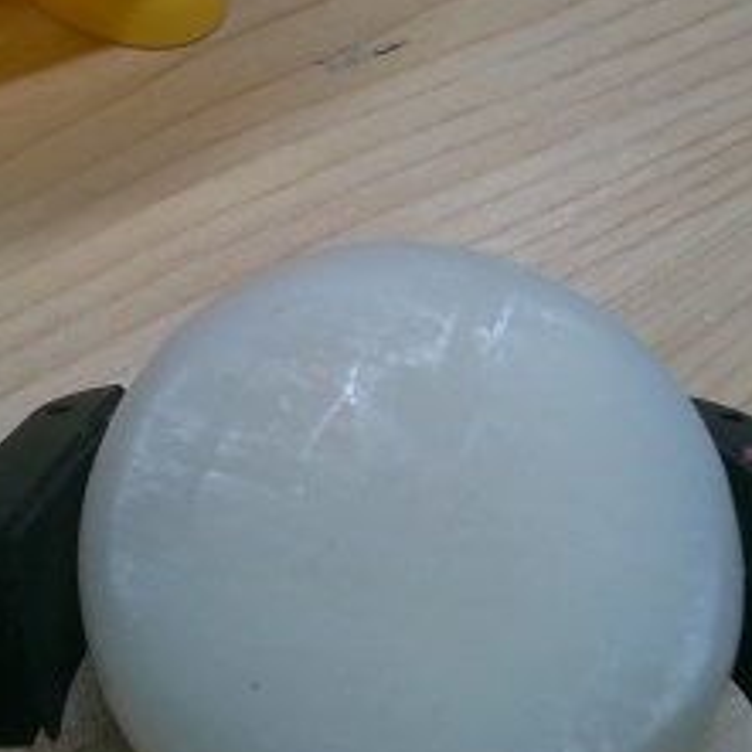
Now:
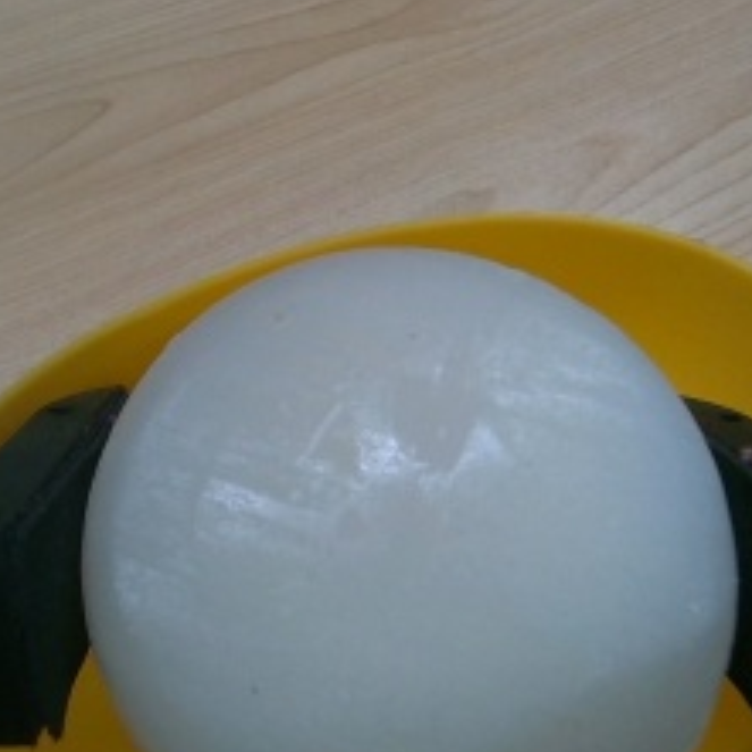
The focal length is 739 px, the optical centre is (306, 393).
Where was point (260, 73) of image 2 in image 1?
out of view
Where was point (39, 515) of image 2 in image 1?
on the gripper
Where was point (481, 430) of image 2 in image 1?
moved
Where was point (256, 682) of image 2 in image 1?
moved
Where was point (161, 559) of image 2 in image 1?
moved
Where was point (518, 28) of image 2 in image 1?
out of view
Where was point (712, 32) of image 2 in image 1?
out of view
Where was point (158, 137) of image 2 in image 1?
out of view
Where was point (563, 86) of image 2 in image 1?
out of view
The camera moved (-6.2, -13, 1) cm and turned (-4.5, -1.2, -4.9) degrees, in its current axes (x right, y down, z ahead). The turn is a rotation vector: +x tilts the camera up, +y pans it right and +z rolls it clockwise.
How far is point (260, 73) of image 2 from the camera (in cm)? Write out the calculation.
Same point in image 1: out of view, so can't triangulate
Estimated depth ≈ 17.9 cm
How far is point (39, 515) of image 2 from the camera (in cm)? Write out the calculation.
Same point in image 1: it moves with the camera, so can't triangulate
Estimated depth ≈ 6.9 cm
